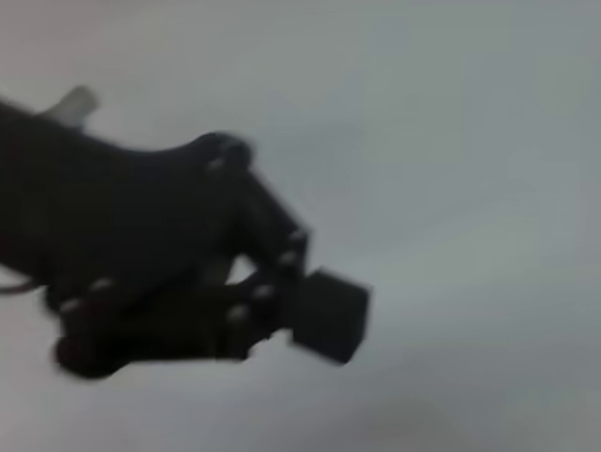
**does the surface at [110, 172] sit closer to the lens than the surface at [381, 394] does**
yep

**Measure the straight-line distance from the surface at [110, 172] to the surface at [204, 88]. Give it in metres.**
0.235 meters

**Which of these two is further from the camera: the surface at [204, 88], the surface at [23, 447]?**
the surface at [204, 88]

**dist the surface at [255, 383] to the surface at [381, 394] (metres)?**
0.053 meters

